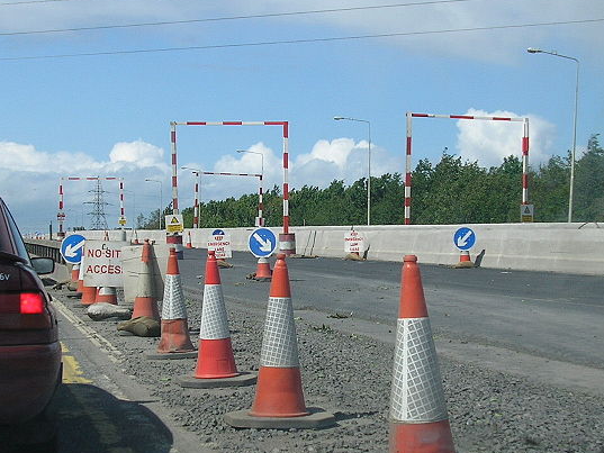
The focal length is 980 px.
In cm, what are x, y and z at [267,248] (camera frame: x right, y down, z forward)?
(-70, 45, 1952)

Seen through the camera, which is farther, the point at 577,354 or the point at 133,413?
the point at 577,354

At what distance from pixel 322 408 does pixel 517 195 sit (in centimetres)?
2436

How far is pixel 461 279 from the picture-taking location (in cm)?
2120

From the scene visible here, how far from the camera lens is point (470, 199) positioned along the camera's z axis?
1827 inches

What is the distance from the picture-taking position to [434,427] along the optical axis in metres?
4.55

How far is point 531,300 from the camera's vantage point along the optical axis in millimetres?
15891

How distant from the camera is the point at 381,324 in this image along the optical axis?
43.0ft

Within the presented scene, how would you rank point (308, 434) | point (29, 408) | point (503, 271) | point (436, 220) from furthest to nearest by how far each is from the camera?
1. point (436, 220)
2. point (503, 271)
3. point (308, 434)
4. point (29, 408)

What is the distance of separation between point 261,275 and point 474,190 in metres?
31.9

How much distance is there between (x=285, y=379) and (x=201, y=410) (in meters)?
0.82

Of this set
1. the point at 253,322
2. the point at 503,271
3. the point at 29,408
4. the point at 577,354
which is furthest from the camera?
the point at 503,271

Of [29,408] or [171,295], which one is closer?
[29,408]

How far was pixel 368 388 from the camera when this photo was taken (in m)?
7.96

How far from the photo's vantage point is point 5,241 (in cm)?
544

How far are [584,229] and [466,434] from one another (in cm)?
1596

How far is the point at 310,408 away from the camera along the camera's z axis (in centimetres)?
690

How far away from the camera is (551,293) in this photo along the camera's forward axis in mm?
17068

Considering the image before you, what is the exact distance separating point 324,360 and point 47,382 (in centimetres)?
505

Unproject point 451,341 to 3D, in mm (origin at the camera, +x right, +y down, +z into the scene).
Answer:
(1682, 1292, 11064)

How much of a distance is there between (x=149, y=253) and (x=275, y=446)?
20.9ft

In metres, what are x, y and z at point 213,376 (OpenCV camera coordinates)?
(-0.75, 1.26, 8.19)

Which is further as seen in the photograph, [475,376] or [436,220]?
[436,220]
